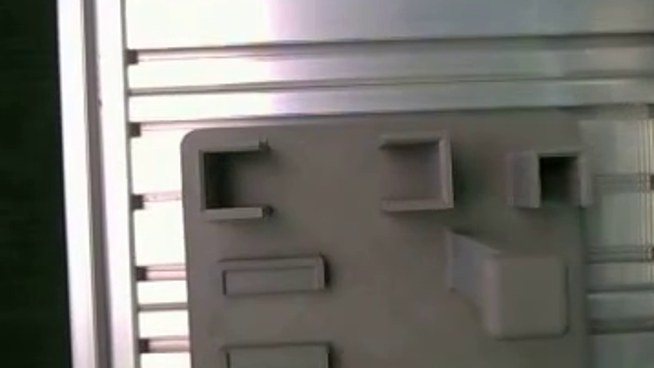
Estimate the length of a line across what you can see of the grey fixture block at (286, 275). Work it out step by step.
Real span ≈ 5.6 cm
Opposite edges: (220, 279), (325, 273)
Span in pixels = √((325 − 220)² + (279 − 273)²) = 105 px
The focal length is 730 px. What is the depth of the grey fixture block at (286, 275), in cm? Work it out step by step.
Distance = focal length × real span ÷ span in pixels = 730 × 5.6 ÷ 105 = 38.9 cm
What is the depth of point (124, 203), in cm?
39.5
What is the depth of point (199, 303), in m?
0.39
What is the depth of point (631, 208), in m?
0.40
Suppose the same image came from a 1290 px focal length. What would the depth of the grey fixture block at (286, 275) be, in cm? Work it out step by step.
Distance = focal length × real span ÷ span in pixels = 1290 × 5.6 ÷ 105 = 68.8 cm
